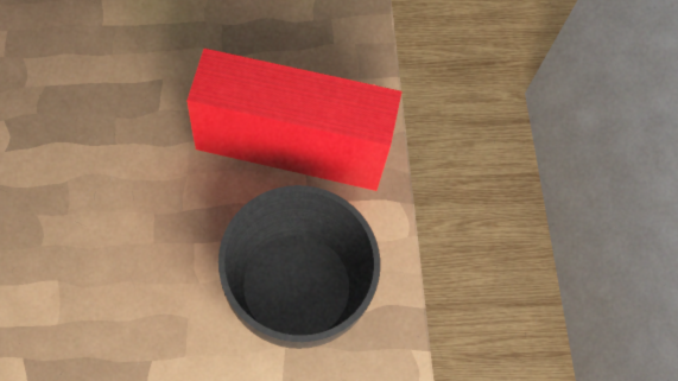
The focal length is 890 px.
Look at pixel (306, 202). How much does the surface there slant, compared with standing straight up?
5 deg.
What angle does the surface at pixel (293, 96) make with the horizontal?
0 deg.
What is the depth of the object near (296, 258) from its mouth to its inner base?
60 mm.
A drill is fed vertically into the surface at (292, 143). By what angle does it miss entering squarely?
90 deg.
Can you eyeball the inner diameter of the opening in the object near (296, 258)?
97 mm.
